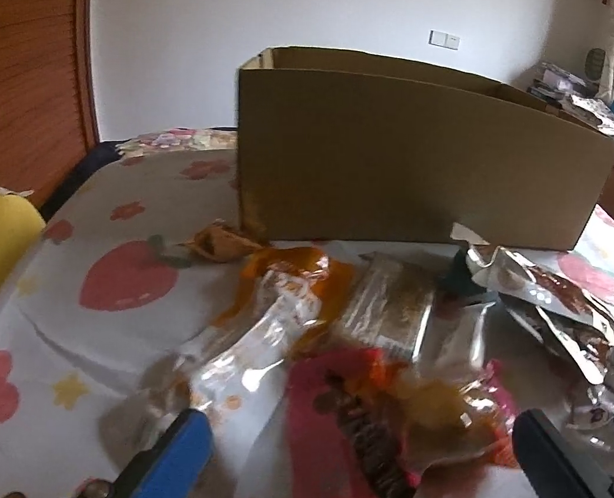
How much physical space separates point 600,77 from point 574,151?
2212mm

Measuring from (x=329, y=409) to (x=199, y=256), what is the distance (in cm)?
14.7

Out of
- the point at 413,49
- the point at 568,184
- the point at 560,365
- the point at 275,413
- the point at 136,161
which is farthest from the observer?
the point at 413,49

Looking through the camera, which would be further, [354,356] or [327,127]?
[327,127]

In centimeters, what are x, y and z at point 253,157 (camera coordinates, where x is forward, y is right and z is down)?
(22.8, -3.6, -6.0)

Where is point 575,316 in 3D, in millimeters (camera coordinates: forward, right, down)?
(176, 165, 36)

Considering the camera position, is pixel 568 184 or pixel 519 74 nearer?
pixel 568 184

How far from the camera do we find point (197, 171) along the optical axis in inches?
14.89

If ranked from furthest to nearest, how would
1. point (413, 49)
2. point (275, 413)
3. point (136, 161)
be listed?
point (413, 49), point (136, 161), point (275, 413)

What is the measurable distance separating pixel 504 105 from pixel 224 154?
31.3 centimetres

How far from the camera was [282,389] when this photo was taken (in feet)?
0.54

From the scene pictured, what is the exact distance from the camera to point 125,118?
6.109 ft

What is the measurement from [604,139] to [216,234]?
31.1cm

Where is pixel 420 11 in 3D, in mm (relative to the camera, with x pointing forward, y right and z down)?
(1593, 535, -1328)

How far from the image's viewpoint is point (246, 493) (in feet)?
0.40

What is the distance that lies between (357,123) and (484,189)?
11.0 centimetres

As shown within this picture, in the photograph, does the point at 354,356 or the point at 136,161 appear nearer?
the point at 354,356

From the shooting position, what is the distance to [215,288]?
0.22m

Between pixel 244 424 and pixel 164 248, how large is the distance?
0.524 ft

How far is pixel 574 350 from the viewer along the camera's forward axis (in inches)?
6.07

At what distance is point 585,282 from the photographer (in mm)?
250

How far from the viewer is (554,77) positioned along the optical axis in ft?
5.12

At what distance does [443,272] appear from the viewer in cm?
24.6
